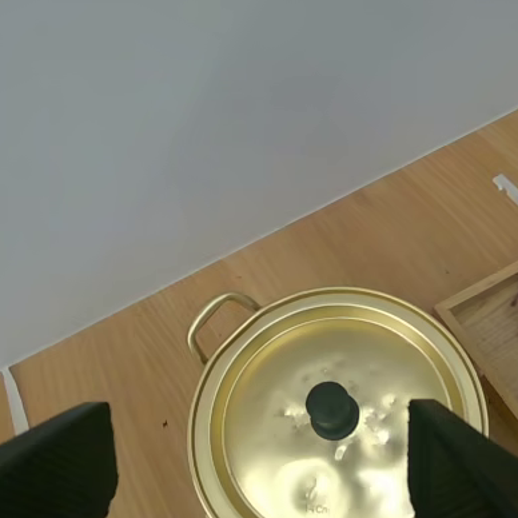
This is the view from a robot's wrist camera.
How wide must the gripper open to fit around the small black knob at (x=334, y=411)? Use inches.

It measures about 1.0 inches.

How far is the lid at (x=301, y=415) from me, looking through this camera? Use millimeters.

The camera is 297 millimeters from the lid at (x=301, y=415).

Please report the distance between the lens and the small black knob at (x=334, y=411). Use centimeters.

Estimated at 27.1 centimeters.

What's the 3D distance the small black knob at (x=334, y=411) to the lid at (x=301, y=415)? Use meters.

0.033 meters

